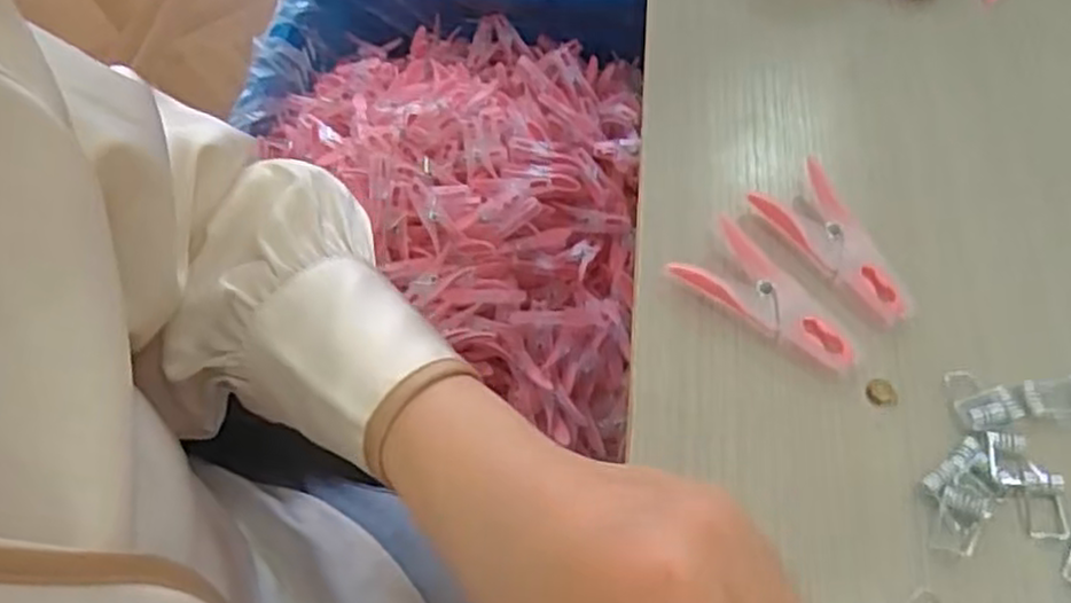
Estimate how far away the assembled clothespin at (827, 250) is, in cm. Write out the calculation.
Edge pixels: (806, 161), (908, 313)
Actual span ≈ 7.6 cm
Span in pixels = √((908 - 806)² + (313 - 161)²) = 183 px
Focal length ≈ 830 px
Distance from the camera = focal length × actual span / span in pixels = 830 × 7.6 / 183 = 34.5 cm
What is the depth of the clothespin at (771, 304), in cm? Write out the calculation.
Edge pixels: (718, 225), (855, 358)
Actual span ≈ 7.6 cm
Span in pixels = √((855 - 718)² + (358 - 225)²) = 191 px
Distance from the camera = focal length × actual span / span in pixels = 830 × 7.6 / 191 = 33.0 cm
